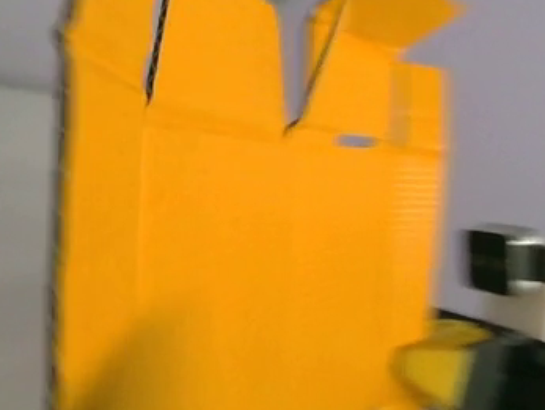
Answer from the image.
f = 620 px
Q: Is point column 51, row 80 more than 42 inches from where the picture was taken? Answer in JSON.
A: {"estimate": false}
Q: Is point column 479, row 82 more than 55 inches from where the picture was taken? Answer in JSON.
A: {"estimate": false}
Q: Is point column 530, row 25 more than 10 inches from where the picture was taken? Answer in JSON.
A: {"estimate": true}
Q: Is point column 22, row 374 more than 40 inches from where the picture was taken? Answer in JSON.
A: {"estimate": false}
Q: Is point column 517, row 387 more than 8 inches from where the picture was taken? Answer in JSON.
A: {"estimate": true}
Q: Is point column 493, row 253 more than 8.2 inches from where the picture was taken? Answer in JSON.
A: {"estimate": true}
